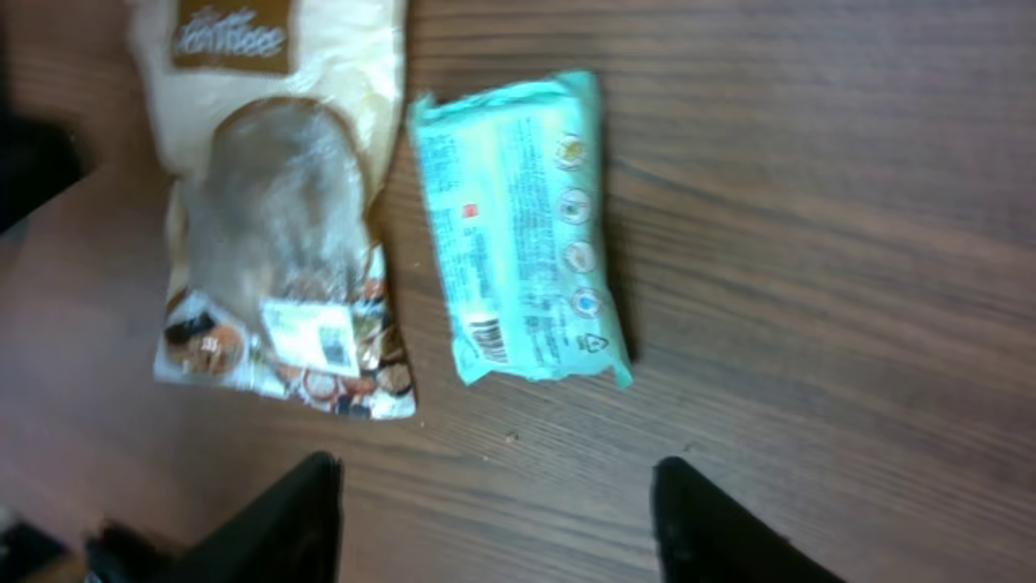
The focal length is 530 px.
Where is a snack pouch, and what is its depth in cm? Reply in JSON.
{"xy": [505, 143], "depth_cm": 19.2}
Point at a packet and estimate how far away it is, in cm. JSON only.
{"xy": [271, 73], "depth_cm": 22.2}
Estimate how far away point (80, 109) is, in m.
0.315
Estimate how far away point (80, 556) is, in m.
0.483
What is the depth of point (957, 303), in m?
0.179
